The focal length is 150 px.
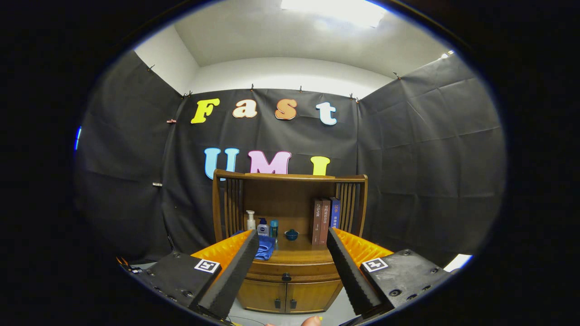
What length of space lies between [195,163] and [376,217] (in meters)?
1.648

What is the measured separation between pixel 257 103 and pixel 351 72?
160.6 centimetres

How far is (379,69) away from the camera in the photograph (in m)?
1.641

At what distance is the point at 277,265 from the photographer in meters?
0.455

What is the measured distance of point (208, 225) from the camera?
109.7 centimetres

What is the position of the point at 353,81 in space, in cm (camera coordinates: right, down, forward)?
(84.7, -141.7, 162.8)

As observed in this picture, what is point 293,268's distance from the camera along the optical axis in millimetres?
455

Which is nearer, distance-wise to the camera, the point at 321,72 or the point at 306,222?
the point at 306,222

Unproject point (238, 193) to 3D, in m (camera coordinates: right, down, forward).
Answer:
(-0.298, 0.152, 0.752)

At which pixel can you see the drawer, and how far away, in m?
(294, 271), 0.453 m

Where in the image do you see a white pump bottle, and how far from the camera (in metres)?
(250, 220), 0.699 metres

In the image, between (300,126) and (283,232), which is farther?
(300,126)

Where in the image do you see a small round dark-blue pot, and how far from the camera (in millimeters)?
(291,234), 712 millimeters

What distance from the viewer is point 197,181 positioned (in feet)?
3.660

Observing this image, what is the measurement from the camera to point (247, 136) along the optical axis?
4.157 ft

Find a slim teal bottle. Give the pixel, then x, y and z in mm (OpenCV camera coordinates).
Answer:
[273, 228], at (-99, 349, 693)

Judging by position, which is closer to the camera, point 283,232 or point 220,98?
point 283,232

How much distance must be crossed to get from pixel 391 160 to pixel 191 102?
2130mm

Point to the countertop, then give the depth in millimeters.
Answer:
[298,253], 558 millimeters

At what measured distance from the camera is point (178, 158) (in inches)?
43.80

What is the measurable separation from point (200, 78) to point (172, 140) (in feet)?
3.829

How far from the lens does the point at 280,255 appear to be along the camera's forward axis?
534 millimetres

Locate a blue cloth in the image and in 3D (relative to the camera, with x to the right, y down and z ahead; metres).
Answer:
(266, 248), at (-0.109, 0.371, 0.517)
